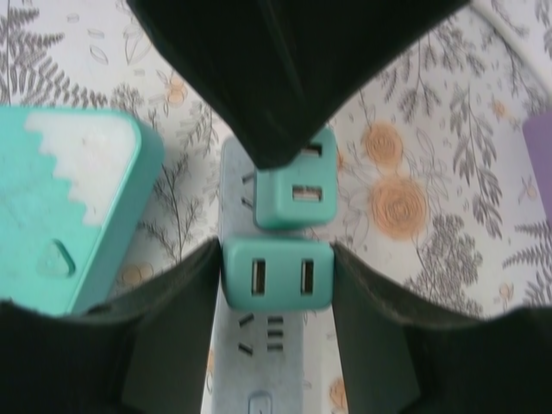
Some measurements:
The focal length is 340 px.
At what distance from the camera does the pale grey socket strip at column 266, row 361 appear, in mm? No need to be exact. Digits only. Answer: 154
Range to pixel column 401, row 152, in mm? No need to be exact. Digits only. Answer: 224
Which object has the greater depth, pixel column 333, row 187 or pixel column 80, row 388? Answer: pixel column 333, row 187
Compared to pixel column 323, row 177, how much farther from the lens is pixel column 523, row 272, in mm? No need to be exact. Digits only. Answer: 97
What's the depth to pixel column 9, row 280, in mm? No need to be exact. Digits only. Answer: 140
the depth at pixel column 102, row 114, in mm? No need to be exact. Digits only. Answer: 144
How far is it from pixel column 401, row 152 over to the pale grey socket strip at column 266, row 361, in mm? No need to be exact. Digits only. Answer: 154
